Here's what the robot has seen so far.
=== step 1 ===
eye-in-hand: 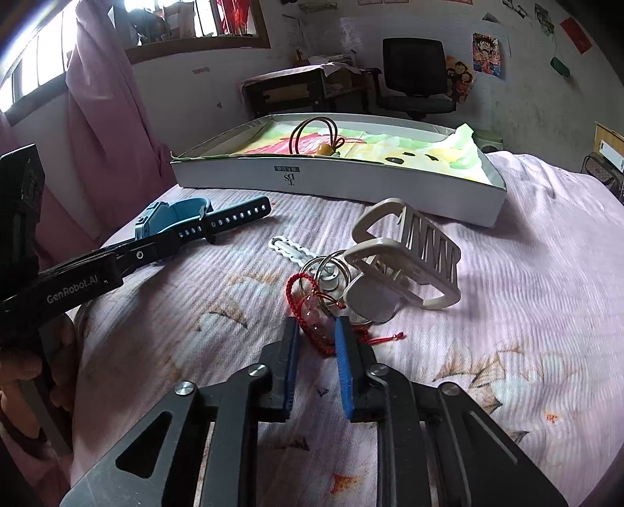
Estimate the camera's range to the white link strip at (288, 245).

0.159 meters.

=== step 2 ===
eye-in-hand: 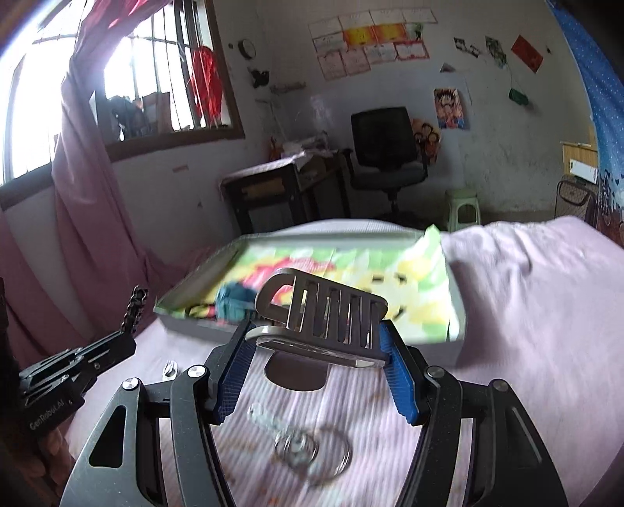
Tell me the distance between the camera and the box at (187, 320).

0.233 meters.

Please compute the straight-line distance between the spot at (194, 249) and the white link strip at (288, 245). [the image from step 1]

0.068 meters.

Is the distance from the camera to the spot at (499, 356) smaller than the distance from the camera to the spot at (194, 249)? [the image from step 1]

Yes.

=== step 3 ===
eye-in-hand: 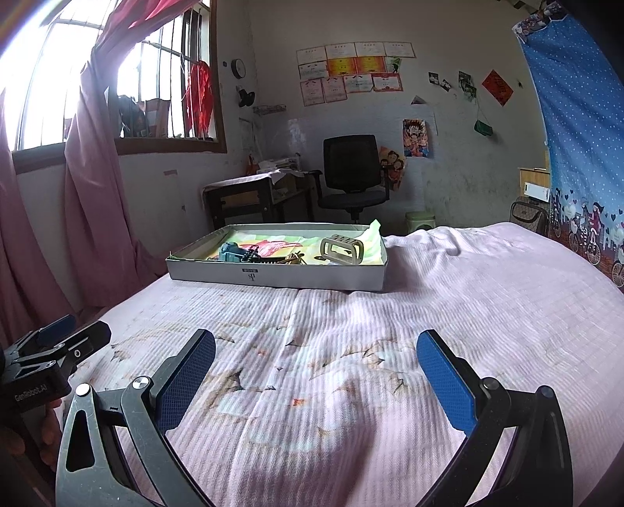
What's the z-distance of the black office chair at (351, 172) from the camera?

1.848 meters.

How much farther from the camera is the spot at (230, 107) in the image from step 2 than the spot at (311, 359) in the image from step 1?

1.037 meters.

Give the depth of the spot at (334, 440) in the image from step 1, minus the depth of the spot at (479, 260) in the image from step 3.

-0.305 meters.

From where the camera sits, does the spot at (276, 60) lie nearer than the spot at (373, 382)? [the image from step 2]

No.

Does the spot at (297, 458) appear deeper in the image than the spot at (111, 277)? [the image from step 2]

No.

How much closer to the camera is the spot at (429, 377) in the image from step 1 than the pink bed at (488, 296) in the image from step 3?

0.171 meters.

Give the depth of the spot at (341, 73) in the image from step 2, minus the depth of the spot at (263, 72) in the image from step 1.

0.589 meters.

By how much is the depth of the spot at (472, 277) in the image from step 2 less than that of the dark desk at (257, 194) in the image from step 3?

0.843 meters.

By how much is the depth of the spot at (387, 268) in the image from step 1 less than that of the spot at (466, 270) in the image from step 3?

0.230 meters.

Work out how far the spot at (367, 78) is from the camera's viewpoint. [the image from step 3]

1.713 meters.

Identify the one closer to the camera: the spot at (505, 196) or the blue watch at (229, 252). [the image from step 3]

The blue watch at (229, 252).

